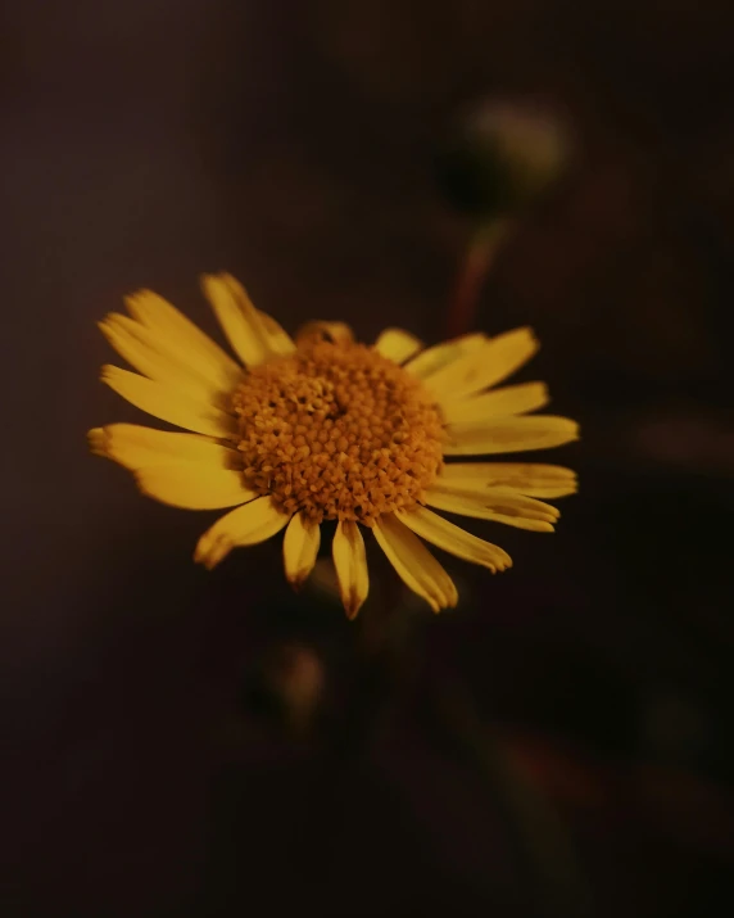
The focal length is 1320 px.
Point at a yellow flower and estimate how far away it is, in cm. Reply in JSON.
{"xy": [332, 437], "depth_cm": 8.8}
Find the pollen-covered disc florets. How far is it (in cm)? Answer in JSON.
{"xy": [338, 434], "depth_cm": 8.9}
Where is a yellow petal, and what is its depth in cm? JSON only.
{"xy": [157, 447], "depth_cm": 8.3}
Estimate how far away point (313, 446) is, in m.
0.087
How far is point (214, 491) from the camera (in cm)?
8.3
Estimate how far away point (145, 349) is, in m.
0.089
